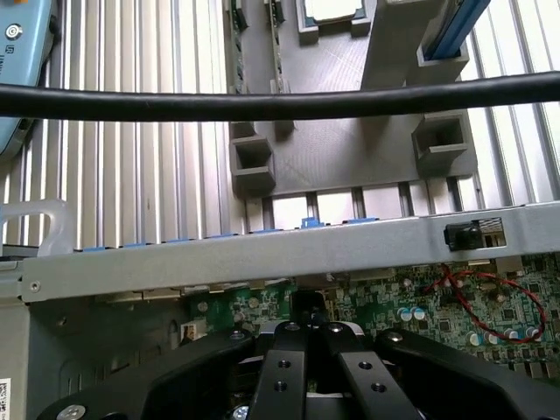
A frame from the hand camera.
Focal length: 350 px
(1) Not the pixel distance, the real one: how far is pixel column 99, row 30 from pixel column 493, row 73? Answer in inches. Round it. Just the number.
Solution: 16
(2) Tell me the distance from the camera to pixel column 45, row 47. Answer in inches. Round it. Just the number.
Solution: 14
(3) Depth of pixel column 396, row 392 from the viewer? Answer in inches. Round it. Just the number.
Solution: 3
(4) Determine whether pixel column 108, row 388 or pixel column 464, row 189 is closer to the camera.
Solution: pixel column 108, row 388
(5) How far does pixel column 464, row 189 sit from pixel column 108, row 388? Answer in inches. Round it. Just the number.
Solution: 12
